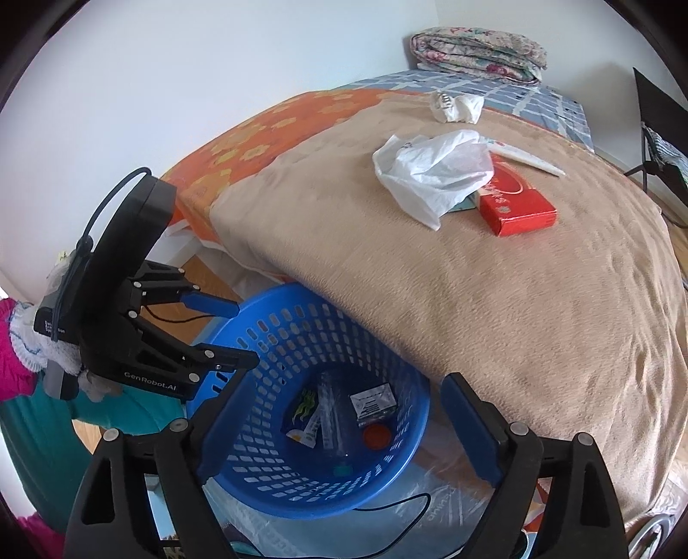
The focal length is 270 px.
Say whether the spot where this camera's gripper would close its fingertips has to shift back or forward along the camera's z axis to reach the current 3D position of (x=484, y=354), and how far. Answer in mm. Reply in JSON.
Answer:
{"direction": "forward", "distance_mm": 34}

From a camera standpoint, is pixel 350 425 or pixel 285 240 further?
pixel 350 425

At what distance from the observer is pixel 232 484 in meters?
0.182

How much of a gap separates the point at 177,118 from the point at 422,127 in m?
0.710

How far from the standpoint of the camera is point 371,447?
378 mm

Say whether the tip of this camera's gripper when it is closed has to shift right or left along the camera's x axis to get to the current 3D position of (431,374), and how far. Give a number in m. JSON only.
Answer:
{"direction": "right", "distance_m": 0.058}

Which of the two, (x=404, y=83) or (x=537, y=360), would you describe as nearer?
(x=537, y=360)

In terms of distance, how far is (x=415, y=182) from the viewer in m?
0.225

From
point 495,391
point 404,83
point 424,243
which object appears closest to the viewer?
point 495,391

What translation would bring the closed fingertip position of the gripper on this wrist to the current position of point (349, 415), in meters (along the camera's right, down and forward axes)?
(0.005, 0.158, 0.285)

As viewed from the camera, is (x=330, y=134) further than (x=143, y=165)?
No

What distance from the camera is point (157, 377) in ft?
0.386

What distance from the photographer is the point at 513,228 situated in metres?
0.198

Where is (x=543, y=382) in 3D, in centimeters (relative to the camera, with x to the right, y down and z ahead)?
(14.0, 5.9, 14.3)

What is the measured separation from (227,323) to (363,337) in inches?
6.85

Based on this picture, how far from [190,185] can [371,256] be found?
469 mm

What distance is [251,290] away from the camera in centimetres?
66.7

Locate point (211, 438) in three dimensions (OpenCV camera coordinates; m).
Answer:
(-0.043, 0.044, 0.067)

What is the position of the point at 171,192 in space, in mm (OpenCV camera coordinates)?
(-97, -59, 115)

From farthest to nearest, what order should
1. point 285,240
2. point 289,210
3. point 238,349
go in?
point 289,210 → point 285,240 → point 238,349

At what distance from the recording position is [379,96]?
0.563m

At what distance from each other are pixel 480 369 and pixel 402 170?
0.649ft

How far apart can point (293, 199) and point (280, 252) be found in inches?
3.27

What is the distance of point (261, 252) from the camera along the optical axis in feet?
0.896

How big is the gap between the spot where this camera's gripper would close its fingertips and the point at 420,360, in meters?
0.071

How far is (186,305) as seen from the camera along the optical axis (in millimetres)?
206

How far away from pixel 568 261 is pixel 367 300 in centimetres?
19.8
